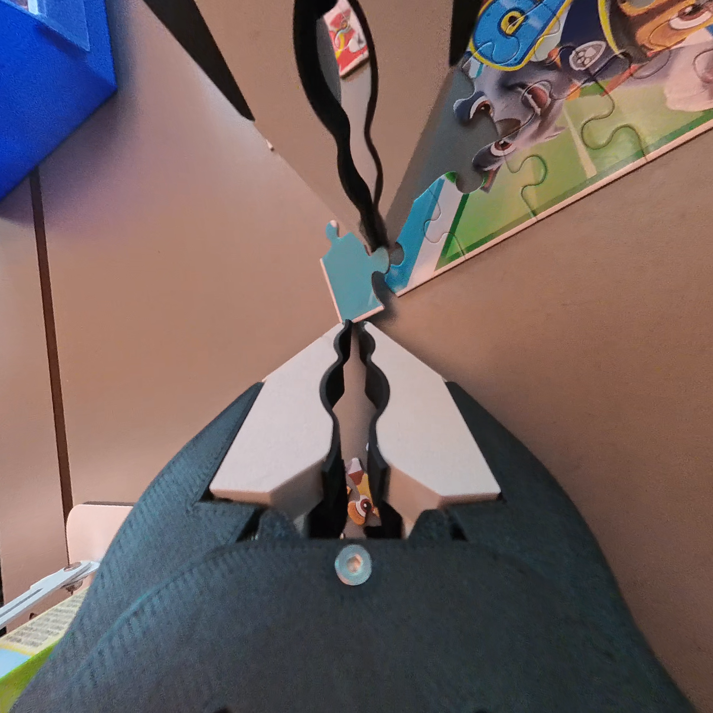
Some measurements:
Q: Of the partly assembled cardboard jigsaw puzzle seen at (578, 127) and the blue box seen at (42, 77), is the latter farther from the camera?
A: yes
